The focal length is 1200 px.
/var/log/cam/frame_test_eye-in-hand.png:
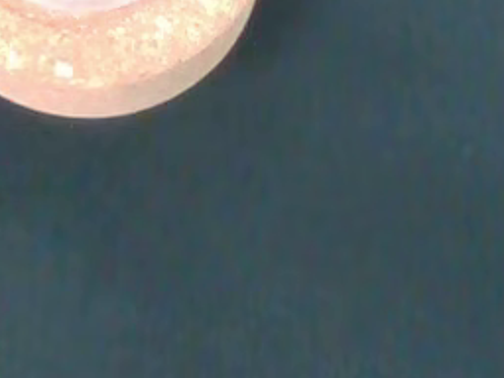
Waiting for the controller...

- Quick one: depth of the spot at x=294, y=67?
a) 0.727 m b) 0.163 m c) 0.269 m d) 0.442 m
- c
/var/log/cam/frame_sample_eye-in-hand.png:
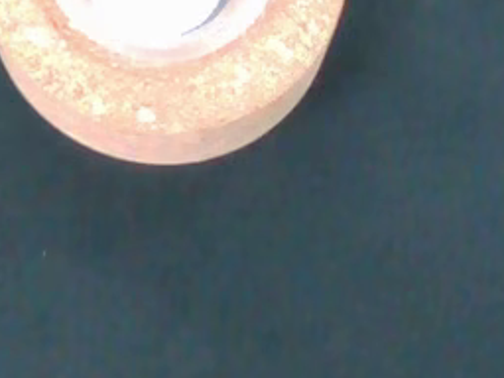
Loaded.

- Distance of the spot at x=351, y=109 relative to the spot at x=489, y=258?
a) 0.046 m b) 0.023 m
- a
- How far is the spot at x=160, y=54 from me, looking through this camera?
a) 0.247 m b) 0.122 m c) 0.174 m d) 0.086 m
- a
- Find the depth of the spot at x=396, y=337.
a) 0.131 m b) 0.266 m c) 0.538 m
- b
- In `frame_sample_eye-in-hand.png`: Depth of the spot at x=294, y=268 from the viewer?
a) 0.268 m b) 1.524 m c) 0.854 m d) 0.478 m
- a
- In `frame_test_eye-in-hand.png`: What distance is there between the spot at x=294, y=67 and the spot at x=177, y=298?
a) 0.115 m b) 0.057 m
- b
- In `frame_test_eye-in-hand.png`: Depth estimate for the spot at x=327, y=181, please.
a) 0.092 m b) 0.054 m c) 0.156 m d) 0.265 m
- d
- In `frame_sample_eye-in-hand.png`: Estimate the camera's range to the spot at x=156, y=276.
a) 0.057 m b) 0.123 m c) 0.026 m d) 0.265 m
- d
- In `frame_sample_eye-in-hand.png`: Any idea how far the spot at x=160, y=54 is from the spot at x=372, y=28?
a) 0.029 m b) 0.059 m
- b
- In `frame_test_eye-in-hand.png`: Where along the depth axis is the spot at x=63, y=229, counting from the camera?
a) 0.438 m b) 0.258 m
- b
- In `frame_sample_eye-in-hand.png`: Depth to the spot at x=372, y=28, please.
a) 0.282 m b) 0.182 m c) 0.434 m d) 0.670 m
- a
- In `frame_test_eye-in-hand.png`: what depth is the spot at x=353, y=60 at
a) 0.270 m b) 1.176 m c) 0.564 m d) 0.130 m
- a
